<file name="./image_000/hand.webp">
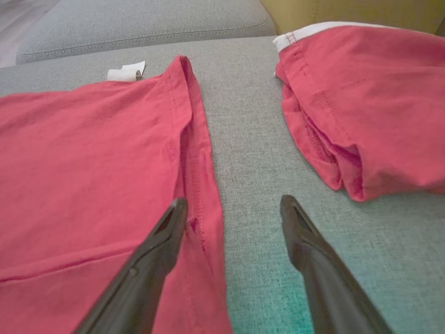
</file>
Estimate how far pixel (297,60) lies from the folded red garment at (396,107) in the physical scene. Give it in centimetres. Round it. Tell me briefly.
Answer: Roughly 8 cm in a straight line.
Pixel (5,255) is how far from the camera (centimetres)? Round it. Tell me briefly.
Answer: Depth: 12 cm.
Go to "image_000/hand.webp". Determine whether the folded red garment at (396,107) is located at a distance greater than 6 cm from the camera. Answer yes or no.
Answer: yes
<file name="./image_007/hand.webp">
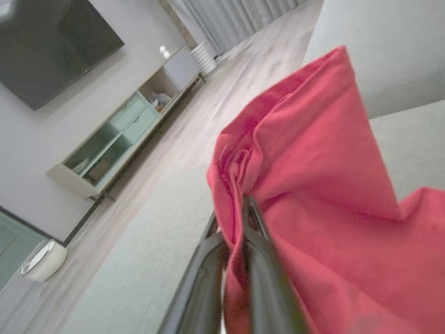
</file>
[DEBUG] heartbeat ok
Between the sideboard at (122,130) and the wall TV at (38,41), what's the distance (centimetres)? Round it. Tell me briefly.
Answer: Around 97 cm, point to point.
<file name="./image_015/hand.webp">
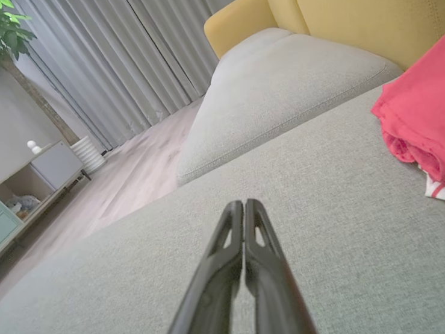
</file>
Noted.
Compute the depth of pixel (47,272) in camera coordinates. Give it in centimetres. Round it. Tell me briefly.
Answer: 51 cm, roughly.
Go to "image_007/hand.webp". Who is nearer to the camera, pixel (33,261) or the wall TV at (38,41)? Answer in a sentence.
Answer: Pixel (33,261) is closer to the camera.
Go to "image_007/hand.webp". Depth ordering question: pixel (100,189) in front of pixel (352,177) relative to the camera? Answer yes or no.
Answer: no
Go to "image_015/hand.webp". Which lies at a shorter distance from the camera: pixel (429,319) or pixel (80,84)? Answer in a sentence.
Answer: Pixel (429,319) is closest.
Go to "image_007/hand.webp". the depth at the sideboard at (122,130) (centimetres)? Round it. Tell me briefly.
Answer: 209 cm or so.
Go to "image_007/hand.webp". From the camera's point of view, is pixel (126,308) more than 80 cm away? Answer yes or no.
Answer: no
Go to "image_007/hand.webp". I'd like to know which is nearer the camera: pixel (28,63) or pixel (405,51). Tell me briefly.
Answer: Should be pixel (405,51).
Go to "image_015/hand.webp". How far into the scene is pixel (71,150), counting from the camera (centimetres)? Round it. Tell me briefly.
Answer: 305 cm.
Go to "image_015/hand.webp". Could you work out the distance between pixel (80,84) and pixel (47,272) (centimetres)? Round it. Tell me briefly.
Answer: Looks like 380 cm.
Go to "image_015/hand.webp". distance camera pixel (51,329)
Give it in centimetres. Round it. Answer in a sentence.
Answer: It's roughly 33 cm from the lens.
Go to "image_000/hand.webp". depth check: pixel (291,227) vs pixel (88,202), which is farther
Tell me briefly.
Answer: Pixel (88,202), by depth.
